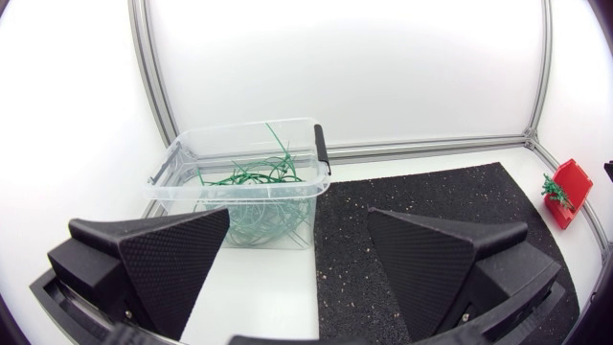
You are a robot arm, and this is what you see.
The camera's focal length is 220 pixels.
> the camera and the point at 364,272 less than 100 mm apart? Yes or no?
No.
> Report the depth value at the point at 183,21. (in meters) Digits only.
0.386
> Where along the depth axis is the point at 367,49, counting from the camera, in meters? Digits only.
0.437
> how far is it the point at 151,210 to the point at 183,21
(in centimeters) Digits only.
44.8
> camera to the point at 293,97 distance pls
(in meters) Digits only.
0.506
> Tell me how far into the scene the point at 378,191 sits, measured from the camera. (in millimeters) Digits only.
448
